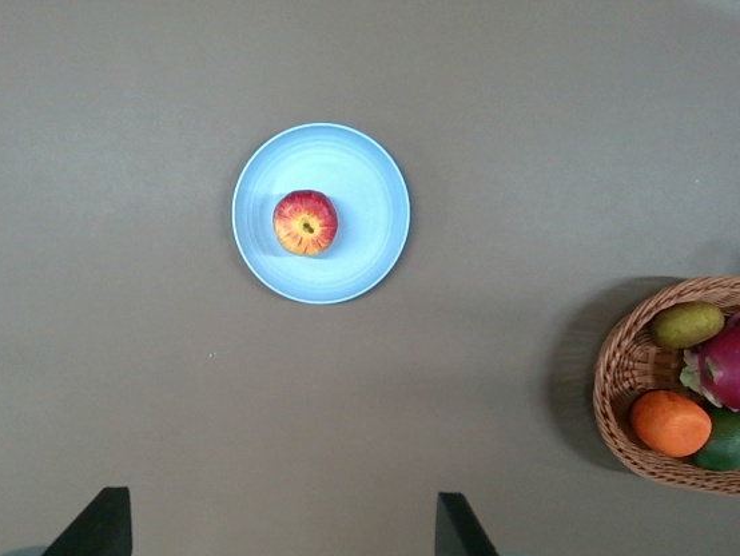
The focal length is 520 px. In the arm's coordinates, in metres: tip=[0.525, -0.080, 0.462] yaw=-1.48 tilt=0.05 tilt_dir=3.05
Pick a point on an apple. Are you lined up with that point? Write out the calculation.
Apple: at (305, 213)
Spot straight below the gripper: (312, 323)
Gap right in the image ≈ -0.003 m
Gap up in the image ≈ 0.126 m
Image right, in the arm's axes = (cos(yaw), sin(yaw)) = (cos(-1.48), sin(-1.48)) = (0.091, -0.996)
Image up, in the arm's axes = (-sin(yaw), cos(yaw)) = (0.996, 0.091)
Move = gap right · image right + gap up · image up = -0.003 · (0.091, -0.996) + 0.126 · (0.996, 0.091) = (0.125, 0.014) m
Target = tip + move = (0.525, -0.080) + (0.125, 0.014) = (0.650, -0.066) m
Distance to move = √(0.125² + 0.014²) = 0.126 m
Lined up (within 0.02 m)? 0.126 ≥ 0.02, so no
